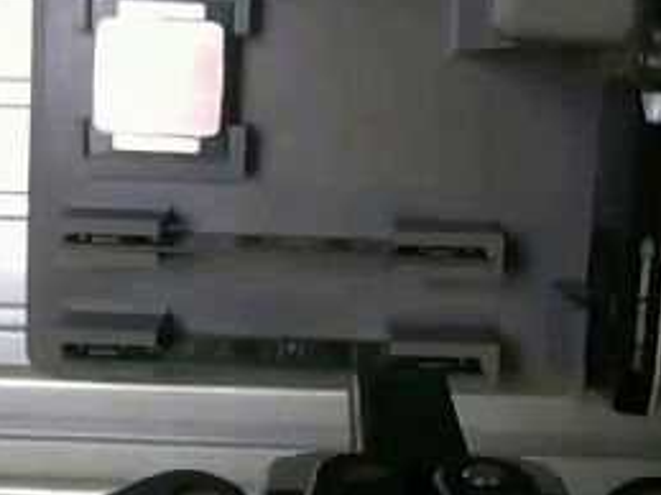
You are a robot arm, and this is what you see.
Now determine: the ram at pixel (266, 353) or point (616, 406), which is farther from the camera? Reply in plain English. Looking at the ram at pixel (266, 353) and point (616, 406), the one further back is the ram at pixel (266, 353).
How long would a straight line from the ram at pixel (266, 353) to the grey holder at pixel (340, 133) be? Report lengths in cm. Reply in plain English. As the crow flies, the ram at pixel (266, 353) to the grey holder at pixel (340, 133) is 8.0 cm.
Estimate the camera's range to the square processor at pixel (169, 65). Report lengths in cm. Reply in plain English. Looking through the camera, the square processor at pixel (169, 65) is about 32.1 cm away.
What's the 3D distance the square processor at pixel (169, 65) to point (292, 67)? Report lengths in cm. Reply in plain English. A string stretched from the square processor at pixel (169, 65) to point (292, 67) would measure 4.2 cm.
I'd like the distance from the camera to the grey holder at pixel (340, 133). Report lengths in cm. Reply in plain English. The distance between the camera and the grey holder at pixel (340, 133) comes out to 33.9 cm.
